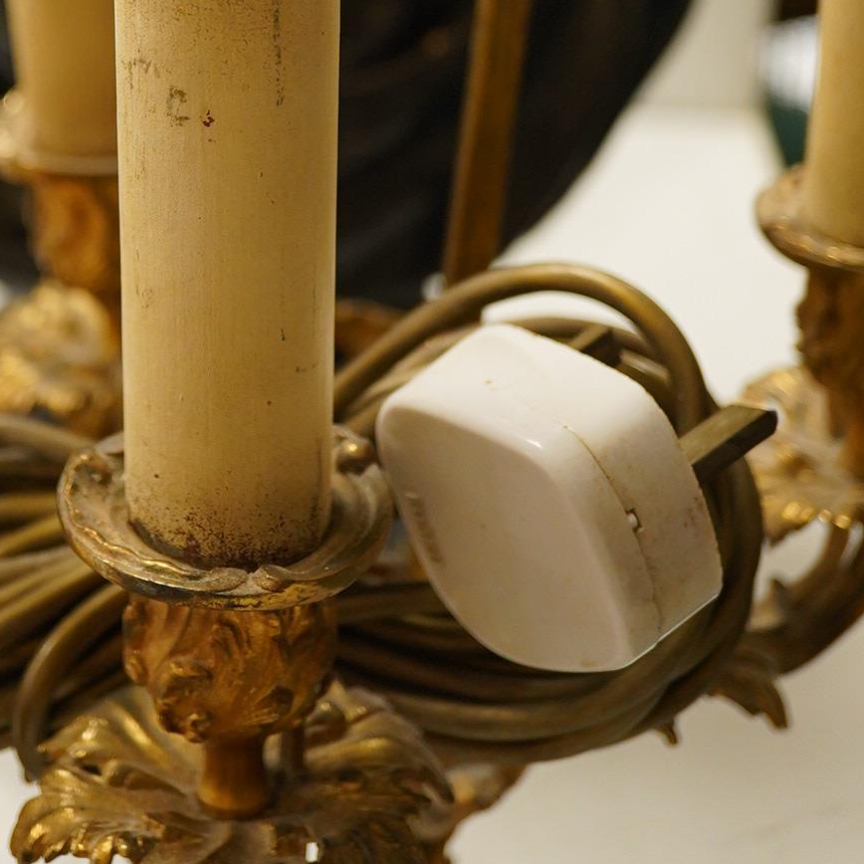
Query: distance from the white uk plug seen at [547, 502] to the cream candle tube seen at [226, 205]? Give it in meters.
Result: It's about 0.066 meters.
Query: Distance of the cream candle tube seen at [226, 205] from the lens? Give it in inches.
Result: That's 17.0 inches.
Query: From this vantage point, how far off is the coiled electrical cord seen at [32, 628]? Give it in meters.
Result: 0.501 meters, roughly.
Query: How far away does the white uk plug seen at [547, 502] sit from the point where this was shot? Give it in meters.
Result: Somewhere near 0.458 meters.
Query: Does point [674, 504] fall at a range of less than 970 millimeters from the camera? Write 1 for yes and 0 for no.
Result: 1
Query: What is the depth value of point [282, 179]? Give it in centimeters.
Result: Depth: 43.2 centimeters.
